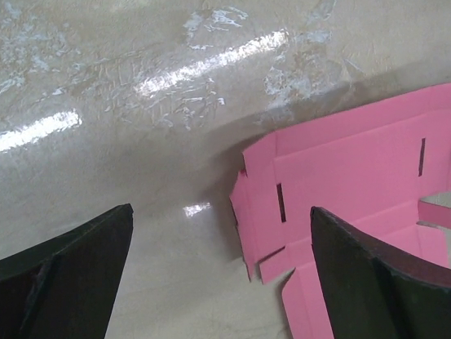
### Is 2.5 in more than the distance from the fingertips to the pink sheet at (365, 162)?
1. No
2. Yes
1

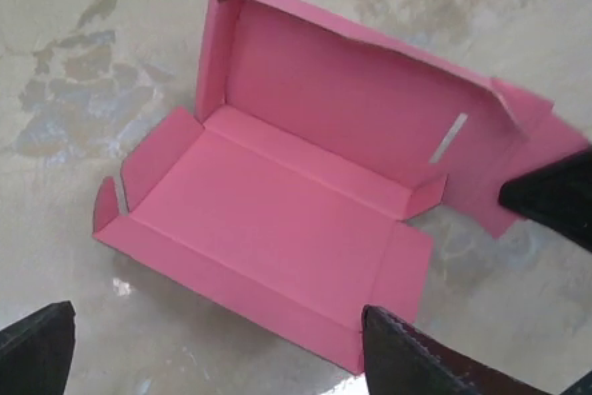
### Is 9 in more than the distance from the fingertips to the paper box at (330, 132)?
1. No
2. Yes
2

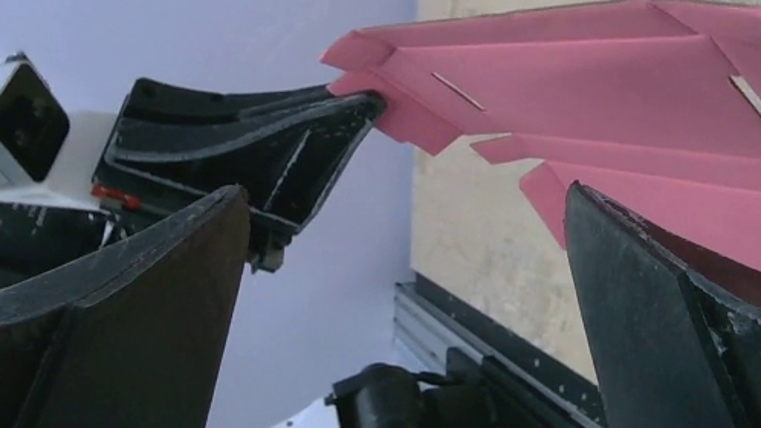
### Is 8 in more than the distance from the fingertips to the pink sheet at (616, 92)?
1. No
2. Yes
2

